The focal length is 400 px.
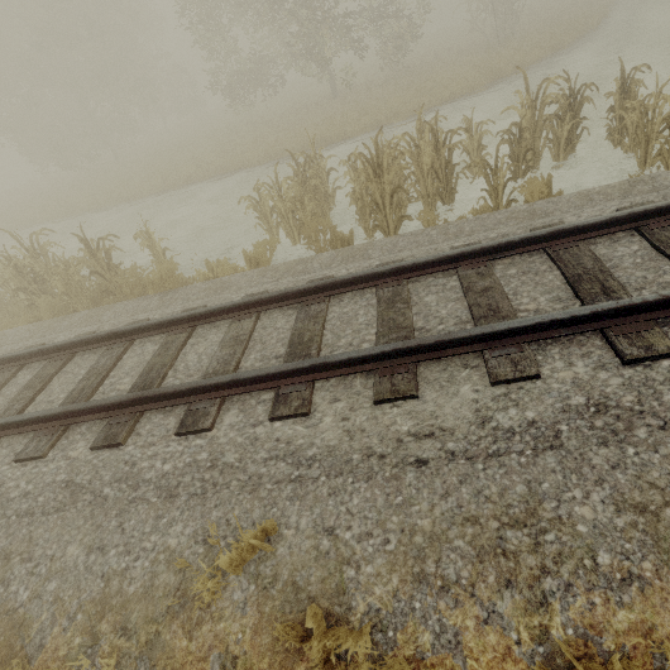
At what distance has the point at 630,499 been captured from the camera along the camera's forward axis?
2393 mm

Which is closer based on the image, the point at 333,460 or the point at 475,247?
the point at 333,460

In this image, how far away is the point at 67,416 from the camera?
186 inches

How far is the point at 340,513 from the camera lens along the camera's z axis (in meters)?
2.97

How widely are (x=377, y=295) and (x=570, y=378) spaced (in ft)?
7.73

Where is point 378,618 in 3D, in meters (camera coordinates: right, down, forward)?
(0.27, 1.73, 2.45)

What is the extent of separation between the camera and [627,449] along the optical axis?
8.68 feet

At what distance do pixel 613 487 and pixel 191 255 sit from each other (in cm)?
1070

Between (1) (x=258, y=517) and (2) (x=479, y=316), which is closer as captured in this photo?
(1) (x=258, y=517)

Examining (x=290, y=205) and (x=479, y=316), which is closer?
(x=479, y=316)

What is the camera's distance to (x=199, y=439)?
12.8ft

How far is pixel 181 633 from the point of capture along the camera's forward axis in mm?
2788

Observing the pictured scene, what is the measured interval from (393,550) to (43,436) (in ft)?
13.6

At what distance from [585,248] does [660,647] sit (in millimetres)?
3566

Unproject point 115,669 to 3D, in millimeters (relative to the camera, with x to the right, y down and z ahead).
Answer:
(-1461, 2242, 2788)

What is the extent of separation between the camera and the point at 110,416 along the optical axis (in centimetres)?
455

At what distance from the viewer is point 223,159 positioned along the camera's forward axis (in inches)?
735

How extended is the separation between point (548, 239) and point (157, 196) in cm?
1851

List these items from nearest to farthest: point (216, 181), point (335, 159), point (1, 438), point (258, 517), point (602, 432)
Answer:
1. point (602, 432)
2. point (258, 517)
3. point (1, 438)
4. point (335, 159)
5. point (216, 181)

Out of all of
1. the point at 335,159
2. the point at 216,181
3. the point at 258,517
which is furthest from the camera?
the point at 216,181

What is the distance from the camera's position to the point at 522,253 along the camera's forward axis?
455cm

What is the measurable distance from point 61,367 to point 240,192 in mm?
10748
